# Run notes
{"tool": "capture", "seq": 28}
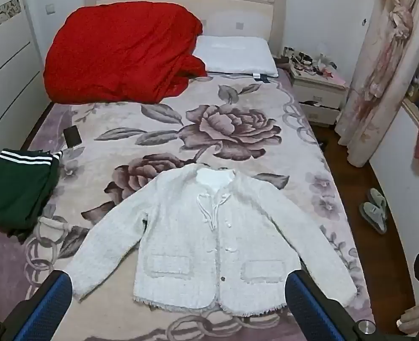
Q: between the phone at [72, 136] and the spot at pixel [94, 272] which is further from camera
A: phone at [72, 136]
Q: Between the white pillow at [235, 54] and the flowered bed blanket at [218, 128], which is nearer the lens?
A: flowered bed blanket
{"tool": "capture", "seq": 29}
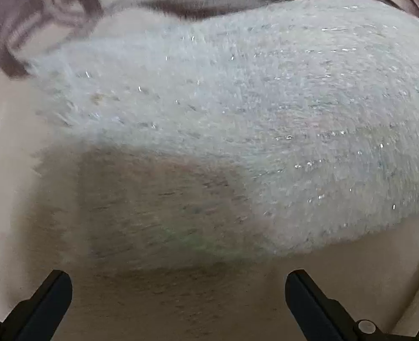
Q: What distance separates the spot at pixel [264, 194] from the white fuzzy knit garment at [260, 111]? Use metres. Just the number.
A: 0.044
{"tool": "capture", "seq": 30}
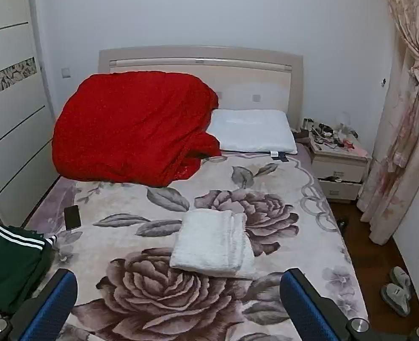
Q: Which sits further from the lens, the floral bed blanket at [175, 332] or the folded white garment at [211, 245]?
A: folded white garment
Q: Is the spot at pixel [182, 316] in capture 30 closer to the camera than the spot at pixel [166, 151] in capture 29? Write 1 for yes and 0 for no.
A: 0
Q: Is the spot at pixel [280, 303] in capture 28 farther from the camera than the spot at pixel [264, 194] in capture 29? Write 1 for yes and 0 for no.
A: 1
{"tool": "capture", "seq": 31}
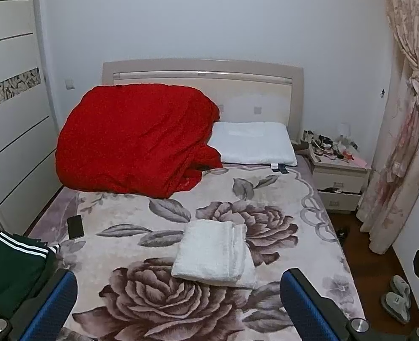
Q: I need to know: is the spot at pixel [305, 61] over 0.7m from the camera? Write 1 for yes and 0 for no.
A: 1
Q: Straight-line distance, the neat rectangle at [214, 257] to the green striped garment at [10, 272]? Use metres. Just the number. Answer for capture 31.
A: 0.675
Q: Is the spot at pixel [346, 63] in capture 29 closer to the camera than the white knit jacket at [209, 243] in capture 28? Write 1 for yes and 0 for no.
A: 1
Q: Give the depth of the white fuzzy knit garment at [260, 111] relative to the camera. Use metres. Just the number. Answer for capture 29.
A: 0.134
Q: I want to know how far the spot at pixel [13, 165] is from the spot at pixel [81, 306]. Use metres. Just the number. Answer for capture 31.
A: 1.109
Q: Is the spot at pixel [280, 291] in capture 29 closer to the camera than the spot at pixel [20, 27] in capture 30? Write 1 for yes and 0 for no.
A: 1
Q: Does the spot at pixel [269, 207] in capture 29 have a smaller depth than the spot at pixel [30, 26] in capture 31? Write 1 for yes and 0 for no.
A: 1
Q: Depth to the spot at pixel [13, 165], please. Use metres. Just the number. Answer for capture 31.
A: 1.211
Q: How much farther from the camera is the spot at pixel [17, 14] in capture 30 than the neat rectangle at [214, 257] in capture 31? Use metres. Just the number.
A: 0.237
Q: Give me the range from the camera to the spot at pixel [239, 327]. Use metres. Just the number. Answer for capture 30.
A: 0.576
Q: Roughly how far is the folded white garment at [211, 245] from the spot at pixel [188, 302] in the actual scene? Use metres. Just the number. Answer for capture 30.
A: 0.194
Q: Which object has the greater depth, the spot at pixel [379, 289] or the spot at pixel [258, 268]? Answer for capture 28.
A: spot at pixel [379, 289]
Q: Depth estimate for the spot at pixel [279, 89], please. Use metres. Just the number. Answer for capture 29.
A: 0.138
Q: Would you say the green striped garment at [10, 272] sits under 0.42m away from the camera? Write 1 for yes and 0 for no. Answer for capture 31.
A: 0
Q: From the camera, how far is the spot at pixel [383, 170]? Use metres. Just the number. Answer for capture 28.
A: 1.776
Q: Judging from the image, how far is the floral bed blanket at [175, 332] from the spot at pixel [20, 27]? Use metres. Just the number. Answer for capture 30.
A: 1.781
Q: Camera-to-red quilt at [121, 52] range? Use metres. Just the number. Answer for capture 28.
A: 1.184
